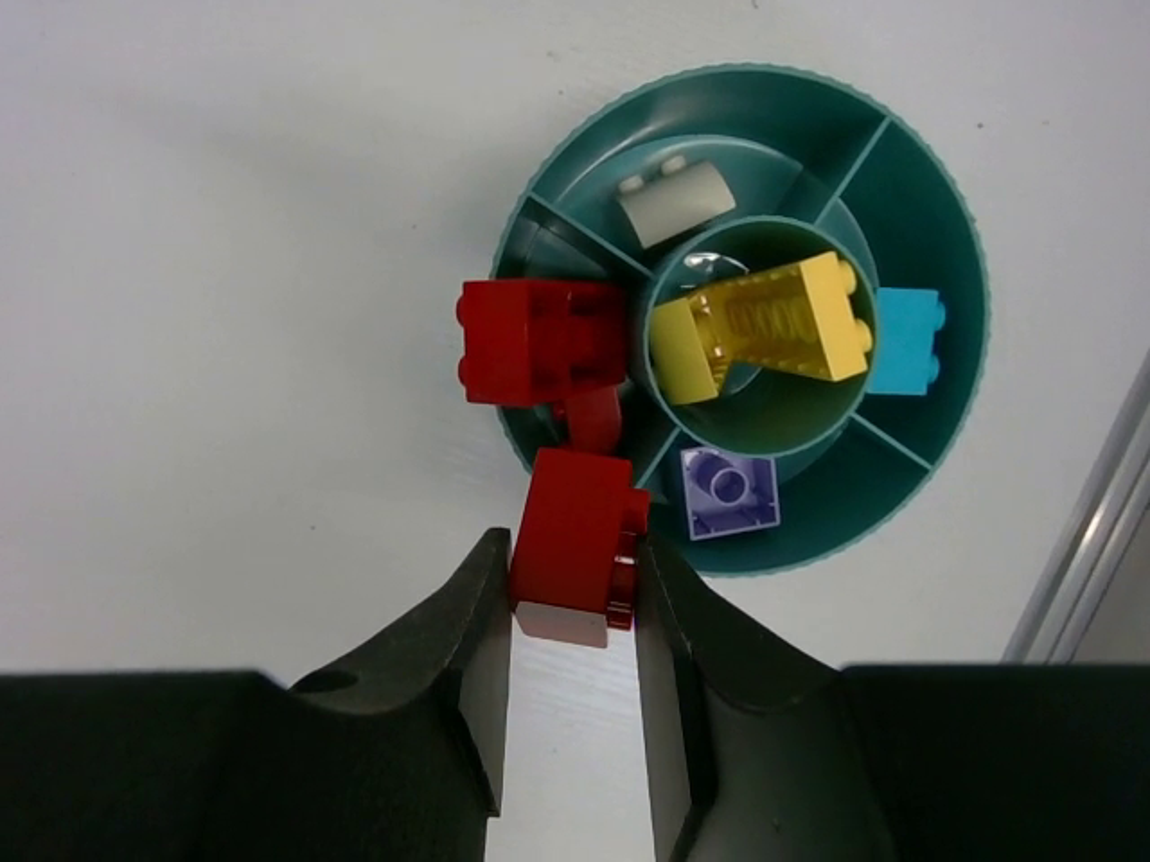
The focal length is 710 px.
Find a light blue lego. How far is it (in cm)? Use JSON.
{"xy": [911, 313], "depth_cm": 20.6}
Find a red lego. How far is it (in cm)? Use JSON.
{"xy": [545, 342], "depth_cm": 18.6}
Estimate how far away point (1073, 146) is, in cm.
28.4
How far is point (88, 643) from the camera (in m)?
0.315
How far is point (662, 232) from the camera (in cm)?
21.7
